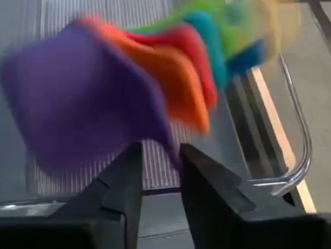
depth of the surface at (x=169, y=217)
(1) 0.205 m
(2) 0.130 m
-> (1) 0.205 m
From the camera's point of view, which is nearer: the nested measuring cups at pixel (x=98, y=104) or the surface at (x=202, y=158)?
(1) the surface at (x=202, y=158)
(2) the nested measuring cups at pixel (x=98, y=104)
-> (1) the surface at (x=202, y=158)
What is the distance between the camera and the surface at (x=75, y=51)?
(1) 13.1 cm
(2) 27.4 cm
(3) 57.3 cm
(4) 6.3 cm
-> (1) 13.1 cm
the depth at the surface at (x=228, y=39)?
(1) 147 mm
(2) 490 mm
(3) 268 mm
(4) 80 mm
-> (1) 147 mm
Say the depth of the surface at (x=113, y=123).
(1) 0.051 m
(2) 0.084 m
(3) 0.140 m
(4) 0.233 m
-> (3) 0.140 m
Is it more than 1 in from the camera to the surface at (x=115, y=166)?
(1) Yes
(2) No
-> (1) Yes
